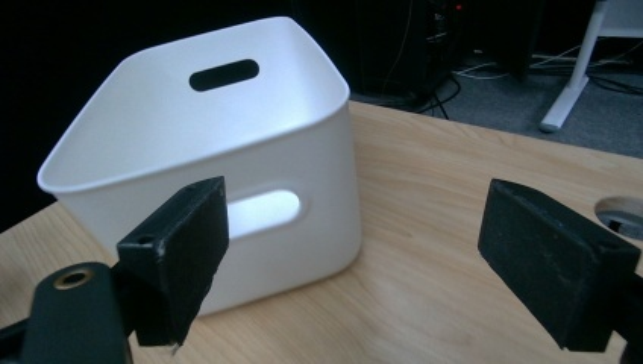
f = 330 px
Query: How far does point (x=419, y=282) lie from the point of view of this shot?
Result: around 25.2cm
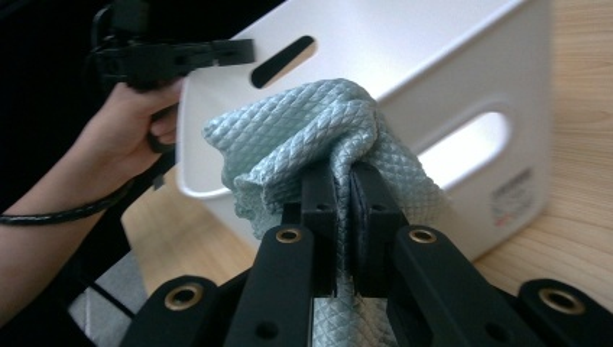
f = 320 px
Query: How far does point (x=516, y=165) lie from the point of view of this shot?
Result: around 16.3cm
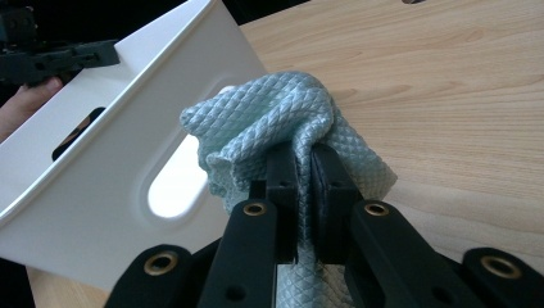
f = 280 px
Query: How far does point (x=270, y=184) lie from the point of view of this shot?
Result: around 7.6cm
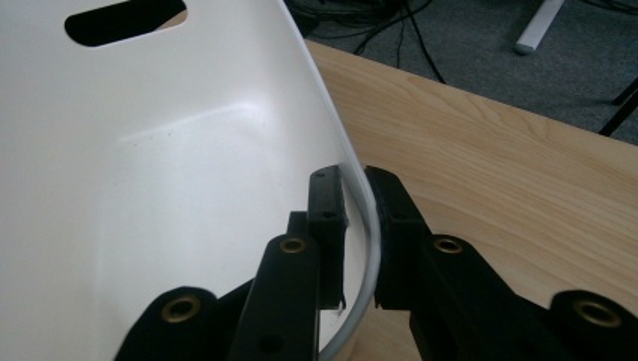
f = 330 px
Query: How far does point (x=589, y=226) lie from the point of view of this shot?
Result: around 22.1cm
